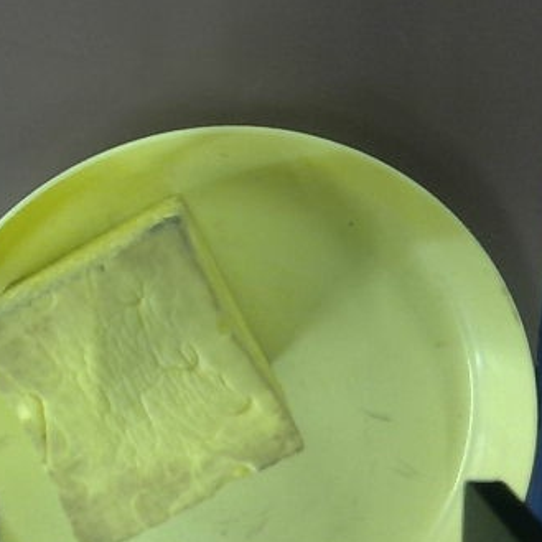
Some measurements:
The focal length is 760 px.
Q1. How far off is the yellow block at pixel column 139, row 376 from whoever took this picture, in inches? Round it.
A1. 7

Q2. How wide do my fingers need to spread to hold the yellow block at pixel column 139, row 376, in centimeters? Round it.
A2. 6

